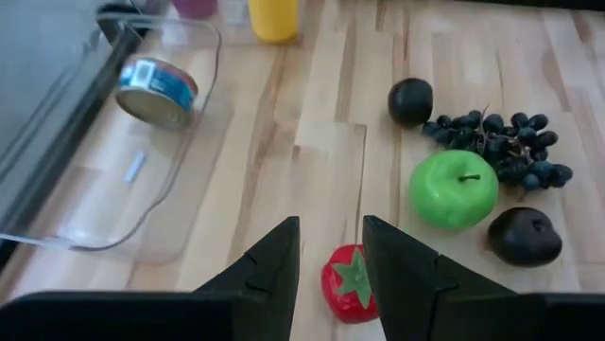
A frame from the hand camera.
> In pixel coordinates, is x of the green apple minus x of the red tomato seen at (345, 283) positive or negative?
positive
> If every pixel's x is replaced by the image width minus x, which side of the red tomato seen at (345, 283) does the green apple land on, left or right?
left
